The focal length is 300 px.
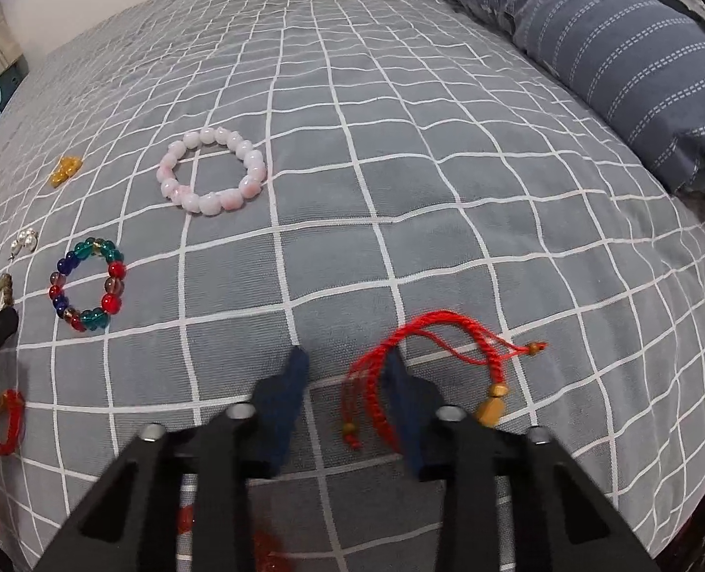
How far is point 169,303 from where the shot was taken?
124 millimetres

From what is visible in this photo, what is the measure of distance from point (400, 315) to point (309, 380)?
0.153ft

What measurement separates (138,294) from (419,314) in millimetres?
136

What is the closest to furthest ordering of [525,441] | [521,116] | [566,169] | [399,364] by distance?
[525,441] → [399,364] → [566,169] → [521,116]

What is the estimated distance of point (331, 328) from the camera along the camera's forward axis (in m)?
0.124

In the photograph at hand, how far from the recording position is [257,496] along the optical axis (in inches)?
3.75

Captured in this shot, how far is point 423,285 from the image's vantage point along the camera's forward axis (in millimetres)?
133

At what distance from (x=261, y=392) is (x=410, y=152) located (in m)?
0.153

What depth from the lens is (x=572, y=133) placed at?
0.616 ft

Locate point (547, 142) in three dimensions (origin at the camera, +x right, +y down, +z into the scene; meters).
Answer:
(0.147, -0.107, 0.173)

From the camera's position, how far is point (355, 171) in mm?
159

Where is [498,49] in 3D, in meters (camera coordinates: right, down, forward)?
(0.224, -0.360, 0.311)

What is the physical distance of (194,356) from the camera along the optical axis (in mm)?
115

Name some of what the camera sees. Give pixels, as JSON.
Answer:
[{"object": "blue striped pillow", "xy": [610, 62]}, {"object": "red cord bracelet", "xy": [439, 326]}]

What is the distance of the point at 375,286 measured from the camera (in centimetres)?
13.2

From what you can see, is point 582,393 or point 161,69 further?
point 161,69

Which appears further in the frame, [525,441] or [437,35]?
[437,35]
